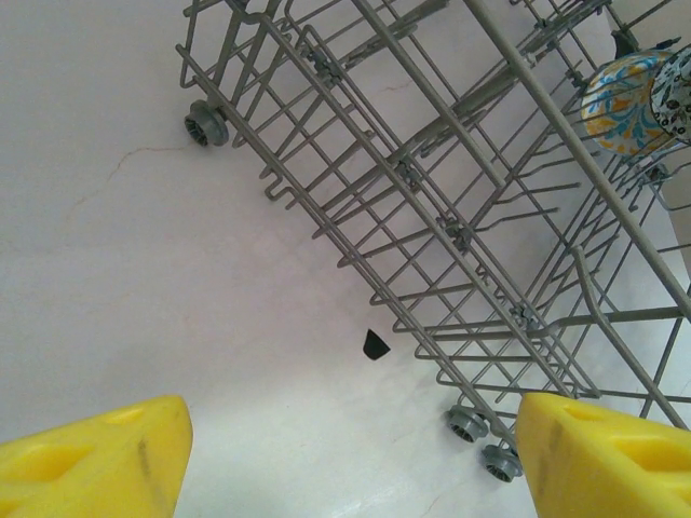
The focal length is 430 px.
- Is the gap between the camera and the orange-yellow-blue bowl near <632, 103> smaller than 300 mm?
A. Yes
B. No
- B
- Tell which is farther away: pixel <610, 350> or pixel <582, 435>.
A. pixel <582, 435>
B. pixel <610, 350>
- B
- Find the depth of pixel <3, 160>.
A. 587 mm
B. 276 mm
- B
- Quick one: pixel <597, 412> nearer the lens than pixel <137, 318>?
A. Yes
B. No
- A
- Camera distance of pixel <170, 335>?
A. 298 mm
B. 198 mm
C. 132 mm
D. 87 mm
- A
- Quick one: depth of pixel <188, 281>?
A. 676 mm
B. 311 mm
C. 1472 mm
- B
